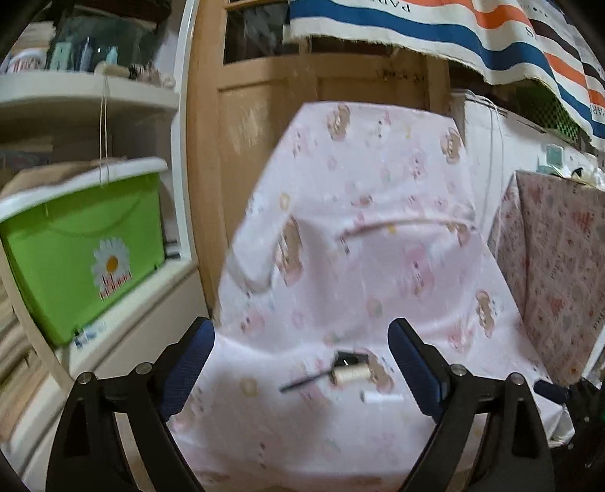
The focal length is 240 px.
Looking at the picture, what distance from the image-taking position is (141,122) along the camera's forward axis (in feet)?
1.647

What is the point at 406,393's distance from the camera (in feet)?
0.820

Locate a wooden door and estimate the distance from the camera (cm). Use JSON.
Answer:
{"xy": [262, 112], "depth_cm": 62.3}

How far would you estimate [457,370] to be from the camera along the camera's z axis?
6.2 cm

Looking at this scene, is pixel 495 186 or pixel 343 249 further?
pixel 495 186

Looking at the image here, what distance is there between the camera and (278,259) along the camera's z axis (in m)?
0.306

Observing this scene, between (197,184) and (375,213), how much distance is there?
631mm

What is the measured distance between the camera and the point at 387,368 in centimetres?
29.7

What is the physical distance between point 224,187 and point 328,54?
53.1 centimetres

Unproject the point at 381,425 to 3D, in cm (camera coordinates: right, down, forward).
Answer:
(9.5, 21.1, 20.9)

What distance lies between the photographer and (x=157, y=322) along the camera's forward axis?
444 millimetres

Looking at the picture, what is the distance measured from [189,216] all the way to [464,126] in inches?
28.60

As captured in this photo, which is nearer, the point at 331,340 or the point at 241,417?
the point at 241,417

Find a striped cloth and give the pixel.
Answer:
[455, 31]

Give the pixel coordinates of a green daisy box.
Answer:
(89, 247)

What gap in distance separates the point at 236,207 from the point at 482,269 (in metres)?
0.693

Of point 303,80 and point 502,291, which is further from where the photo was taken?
point 303,80

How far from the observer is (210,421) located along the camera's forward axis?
211mm

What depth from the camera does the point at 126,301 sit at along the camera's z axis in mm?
391

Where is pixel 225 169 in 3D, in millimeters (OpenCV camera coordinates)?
(-245, -246, 700)
